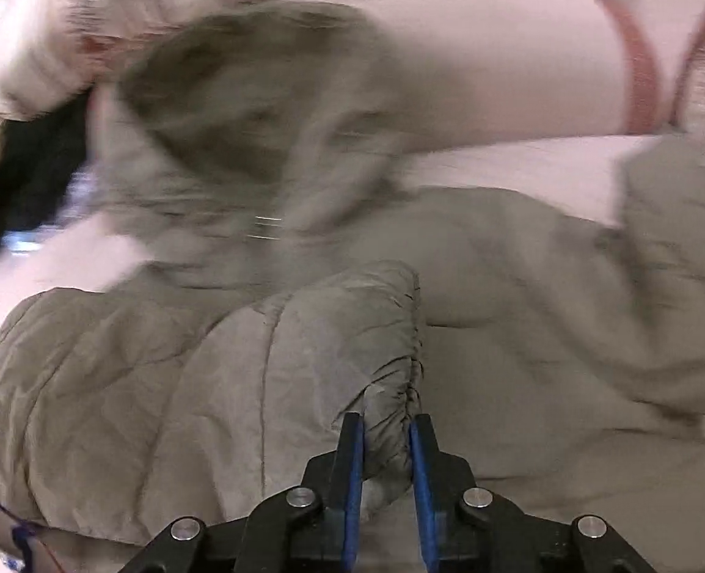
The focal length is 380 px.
Question: The point at <611, 168> or the gathered cuff, farther from camera? Reply in plain English. If it isn't there, say 'unknown'.
Answer: Between the gathered cuff and the point at <611, 168>, the one that lies farther from the camera is the point at <611, 168>.

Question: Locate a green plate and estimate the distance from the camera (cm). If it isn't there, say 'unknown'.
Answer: unknown

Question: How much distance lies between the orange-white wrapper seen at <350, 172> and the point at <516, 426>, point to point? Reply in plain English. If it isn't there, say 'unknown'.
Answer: unknown

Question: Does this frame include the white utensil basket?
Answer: No

